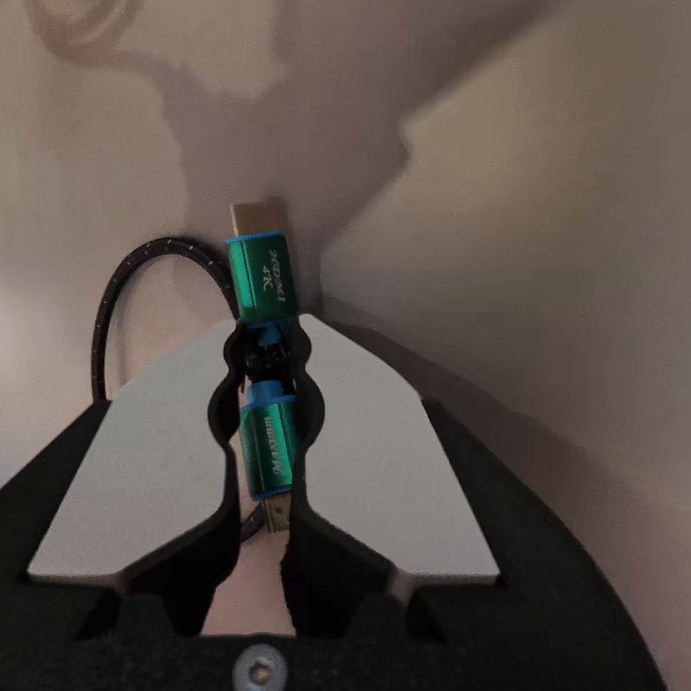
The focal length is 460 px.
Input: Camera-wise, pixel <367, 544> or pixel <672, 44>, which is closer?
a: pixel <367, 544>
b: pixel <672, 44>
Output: a
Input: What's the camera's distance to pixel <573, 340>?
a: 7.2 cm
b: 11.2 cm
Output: b
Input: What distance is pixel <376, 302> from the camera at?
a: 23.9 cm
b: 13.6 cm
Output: b
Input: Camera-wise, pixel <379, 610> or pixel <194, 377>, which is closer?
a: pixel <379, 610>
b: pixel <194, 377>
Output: a
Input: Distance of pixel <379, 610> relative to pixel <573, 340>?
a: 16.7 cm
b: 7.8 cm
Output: b
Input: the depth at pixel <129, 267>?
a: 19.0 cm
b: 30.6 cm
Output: a
